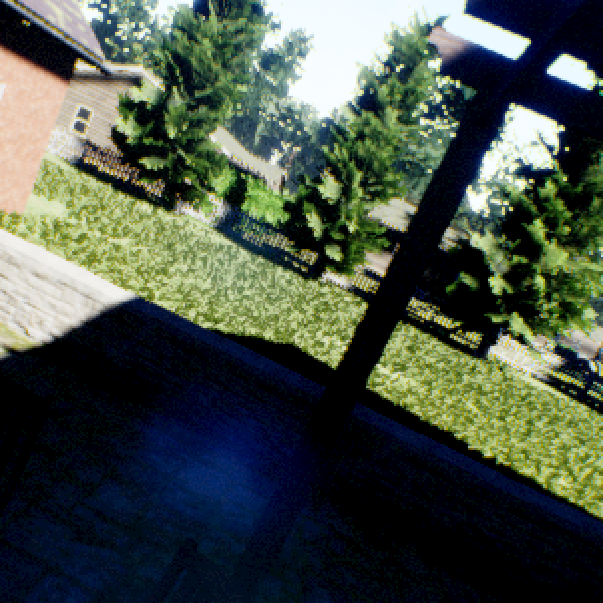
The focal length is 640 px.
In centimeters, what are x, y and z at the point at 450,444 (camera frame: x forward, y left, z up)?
(992, -223, -224)

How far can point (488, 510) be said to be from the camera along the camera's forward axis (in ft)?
19.1

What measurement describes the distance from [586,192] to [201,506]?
2315 centimetres

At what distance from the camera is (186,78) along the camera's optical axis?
84.8 ft

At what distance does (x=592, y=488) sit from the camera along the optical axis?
38.1 ft

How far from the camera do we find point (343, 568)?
4.67 metres

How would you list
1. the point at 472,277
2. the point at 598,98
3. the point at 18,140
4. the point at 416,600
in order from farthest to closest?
the point at 472,277, the point at 18,140, the point at 416,600, the point at 598,98

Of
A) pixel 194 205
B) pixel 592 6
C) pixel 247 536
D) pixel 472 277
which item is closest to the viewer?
pixel 592 6

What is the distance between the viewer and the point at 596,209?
24.1m

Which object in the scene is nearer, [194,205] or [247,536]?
[247,536]

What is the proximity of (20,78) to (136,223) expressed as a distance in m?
7.84

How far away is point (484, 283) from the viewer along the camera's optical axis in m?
26.1

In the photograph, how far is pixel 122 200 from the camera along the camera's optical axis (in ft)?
73.5

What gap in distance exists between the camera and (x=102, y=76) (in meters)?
35.6

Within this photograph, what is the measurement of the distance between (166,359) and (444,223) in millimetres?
3645

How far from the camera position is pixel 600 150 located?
24157 mm

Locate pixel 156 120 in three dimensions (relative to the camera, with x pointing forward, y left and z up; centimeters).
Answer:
(2560, 593, 713)

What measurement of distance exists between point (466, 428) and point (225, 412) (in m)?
6.62

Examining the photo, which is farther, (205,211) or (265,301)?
(205,211)

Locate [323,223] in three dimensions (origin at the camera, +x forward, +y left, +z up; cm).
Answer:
(2557, -71, 292)

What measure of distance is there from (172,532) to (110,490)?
524 mm

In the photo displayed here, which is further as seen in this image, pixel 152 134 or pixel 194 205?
pixel 194 205

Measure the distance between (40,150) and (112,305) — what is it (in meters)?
7.58
